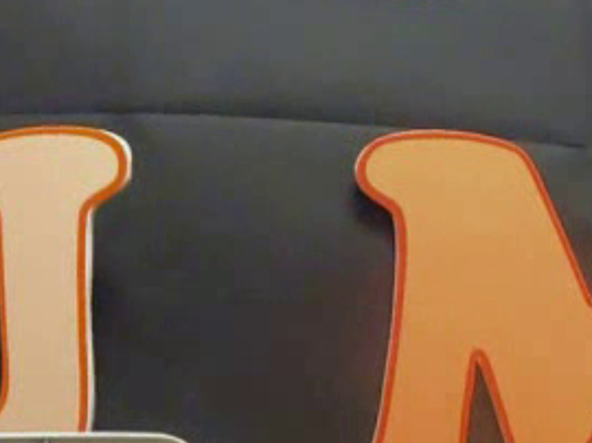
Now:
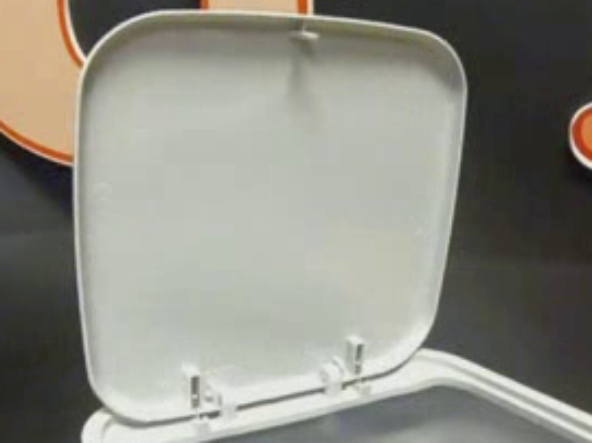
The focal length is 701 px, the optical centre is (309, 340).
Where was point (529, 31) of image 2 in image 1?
[298, 384]
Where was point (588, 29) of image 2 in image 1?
[352, 382]
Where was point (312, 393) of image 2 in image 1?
out of view
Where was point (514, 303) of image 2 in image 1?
out of view
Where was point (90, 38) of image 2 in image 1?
out of view
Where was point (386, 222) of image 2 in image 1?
out of view
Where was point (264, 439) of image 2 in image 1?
out of view
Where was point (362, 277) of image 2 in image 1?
out of view
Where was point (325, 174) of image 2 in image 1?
out of view
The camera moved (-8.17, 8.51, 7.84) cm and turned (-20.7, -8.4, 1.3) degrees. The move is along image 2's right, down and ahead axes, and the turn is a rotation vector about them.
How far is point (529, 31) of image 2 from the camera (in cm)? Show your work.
Match in image 1: (298, 384)
Lens distortion: too large to triangulate
Depth by eye ≈ 39.2 cm
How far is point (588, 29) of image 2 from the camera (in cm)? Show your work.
Match in image 1: (352, 382)
Lens distortion: too large to triangulate
Depth by eye ≈ 38.7 cm
